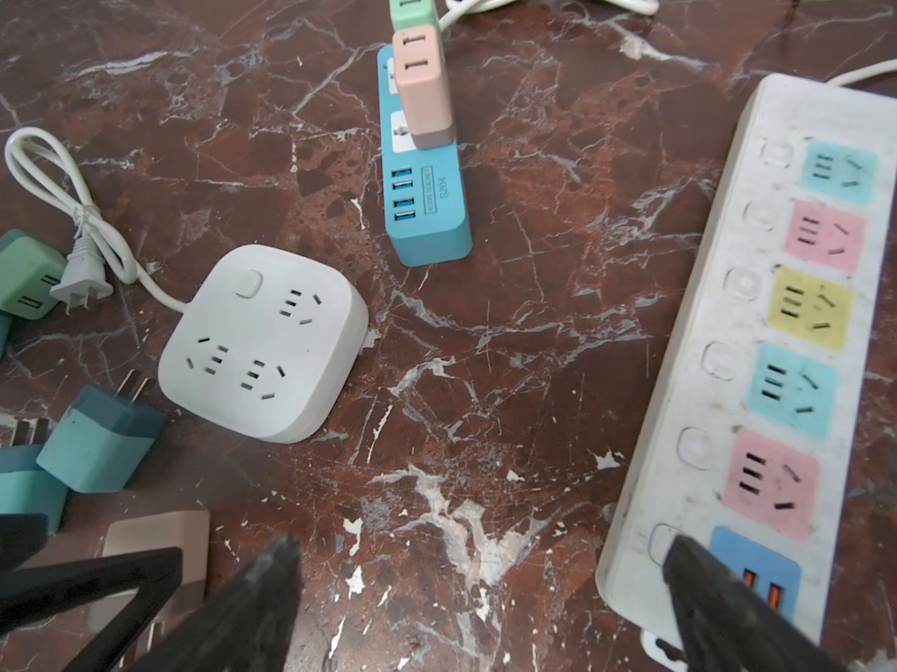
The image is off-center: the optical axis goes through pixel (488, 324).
> how far is the green plug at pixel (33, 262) from the camera along each axis (x right, y down, z forward)? give three numbers in inches.
-11.9, -1.8, 10.2
> camera frame is x right, y down, z forward. where is the blue power strip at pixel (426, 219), in inches?
-1.2, -2.5, 9.1
